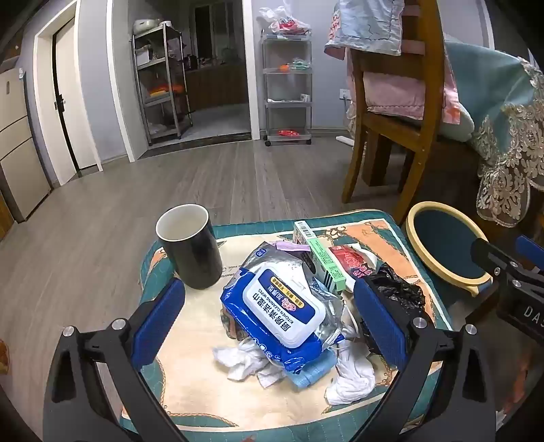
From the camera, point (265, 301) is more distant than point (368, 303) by 14 cm.
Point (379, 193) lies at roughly 94 cm from the camera.
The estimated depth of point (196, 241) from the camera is 26 cm.
